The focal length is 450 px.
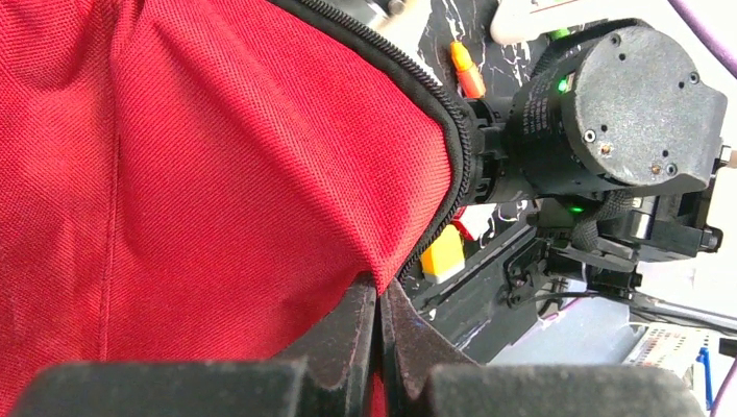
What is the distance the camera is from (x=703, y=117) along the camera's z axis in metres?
0.160

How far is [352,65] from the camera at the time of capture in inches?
5.66

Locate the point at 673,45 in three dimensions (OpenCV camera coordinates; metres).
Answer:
(0.109, -0.058, 0.158)

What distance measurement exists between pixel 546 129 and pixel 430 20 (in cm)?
29.8

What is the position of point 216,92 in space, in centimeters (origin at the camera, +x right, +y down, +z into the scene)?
(-4.9, -3.7, 14.7)

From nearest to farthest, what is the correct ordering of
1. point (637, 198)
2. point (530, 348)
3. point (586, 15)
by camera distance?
1. point (637, 198)
2. point (586, 15)
3. point (530, 348)

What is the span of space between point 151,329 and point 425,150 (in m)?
0.132

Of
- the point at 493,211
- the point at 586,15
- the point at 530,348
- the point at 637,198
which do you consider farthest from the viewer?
the point at 530,348

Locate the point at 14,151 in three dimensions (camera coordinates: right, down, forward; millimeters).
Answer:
(-129, -21, 168)

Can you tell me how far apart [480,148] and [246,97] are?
117 mm

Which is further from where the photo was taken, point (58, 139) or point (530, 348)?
point (530, 348)

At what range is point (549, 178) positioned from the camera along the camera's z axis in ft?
0.628

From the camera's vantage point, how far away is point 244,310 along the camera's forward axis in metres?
0.166

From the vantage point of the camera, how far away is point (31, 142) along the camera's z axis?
0.561 feet

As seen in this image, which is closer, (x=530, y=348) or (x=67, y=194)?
(x=67, y=194)

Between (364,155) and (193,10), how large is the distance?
75 millimetres

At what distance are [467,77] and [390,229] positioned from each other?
0.358 meters

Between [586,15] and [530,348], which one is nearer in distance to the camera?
[586,15]

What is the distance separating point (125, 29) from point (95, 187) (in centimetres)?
6.2

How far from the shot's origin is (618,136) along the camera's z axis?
15.5 cm

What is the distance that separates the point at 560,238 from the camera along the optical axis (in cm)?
24.9

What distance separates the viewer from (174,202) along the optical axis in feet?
0.539

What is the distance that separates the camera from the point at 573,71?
157mm
